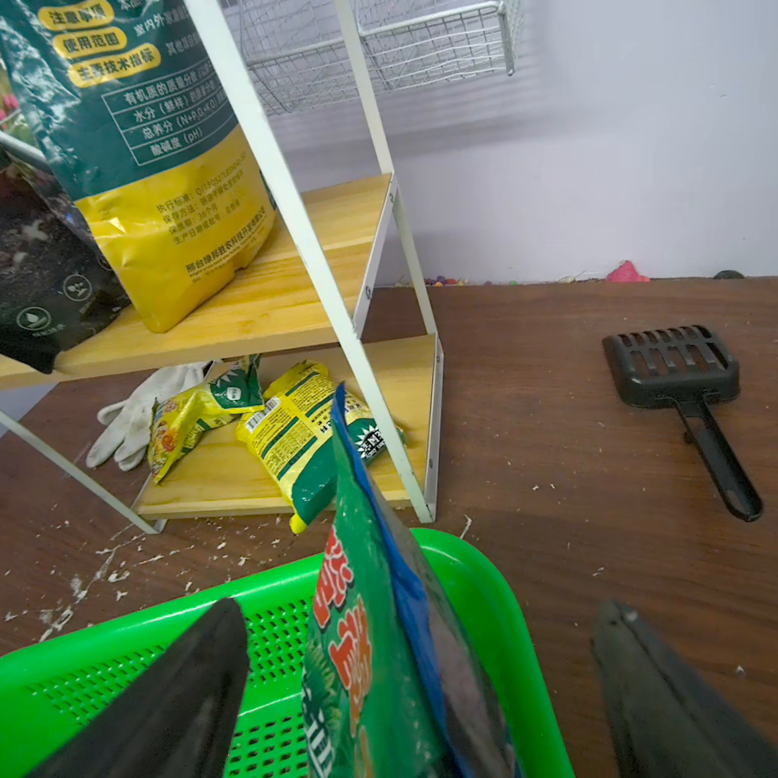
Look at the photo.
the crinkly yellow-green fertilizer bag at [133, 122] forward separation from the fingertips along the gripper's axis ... 19.4 centimeters
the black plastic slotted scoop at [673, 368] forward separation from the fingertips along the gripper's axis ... 29.4 centimeters
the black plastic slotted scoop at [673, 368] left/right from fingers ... 22.9 centimeters to the right
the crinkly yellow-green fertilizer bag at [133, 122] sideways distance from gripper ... 14.8 centimeters to the left
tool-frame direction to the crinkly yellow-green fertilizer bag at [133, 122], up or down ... up
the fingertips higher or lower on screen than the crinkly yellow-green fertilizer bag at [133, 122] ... lower
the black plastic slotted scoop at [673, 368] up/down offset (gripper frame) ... 8.0 centimeters down
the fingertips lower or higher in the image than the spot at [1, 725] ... higher
